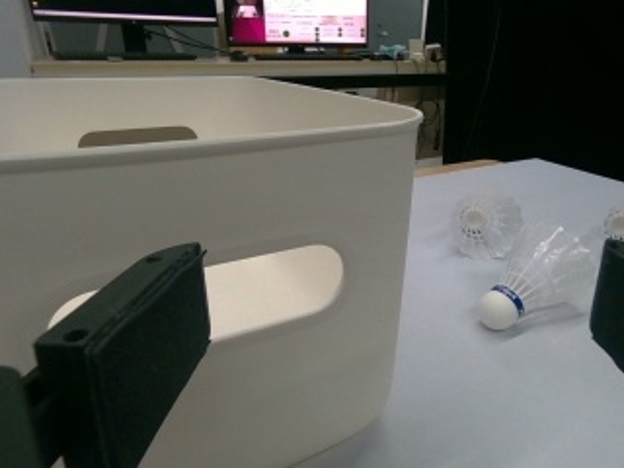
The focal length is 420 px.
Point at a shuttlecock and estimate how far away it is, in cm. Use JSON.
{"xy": [550, 268], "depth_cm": 28.1}
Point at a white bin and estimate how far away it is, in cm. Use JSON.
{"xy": [287, 182], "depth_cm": 12.8}
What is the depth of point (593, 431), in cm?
20.7
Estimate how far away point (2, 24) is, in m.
1.06
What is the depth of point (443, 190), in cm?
55.8
